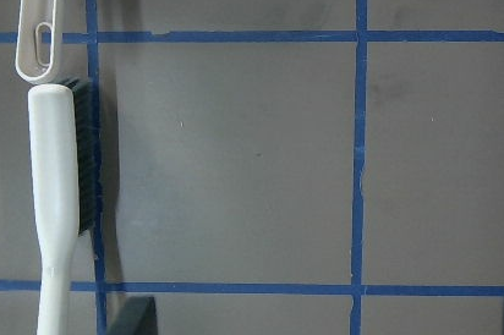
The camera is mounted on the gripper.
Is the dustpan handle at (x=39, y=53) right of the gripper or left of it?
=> Pretty sure it's left.
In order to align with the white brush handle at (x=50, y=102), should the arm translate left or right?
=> The white brush handle at (x=50, y=102)? left.
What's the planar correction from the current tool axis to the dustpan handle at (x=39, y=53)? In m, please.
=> The gripper should go 0.221 meters left and 0.069 meters up.
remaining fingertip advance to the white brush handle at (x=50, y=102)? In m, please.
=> Roughly 0.311 meters ahead of the tips.
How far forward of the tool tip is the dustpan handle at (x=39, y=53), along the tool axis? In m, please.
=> About 0.328 meters along the axis.
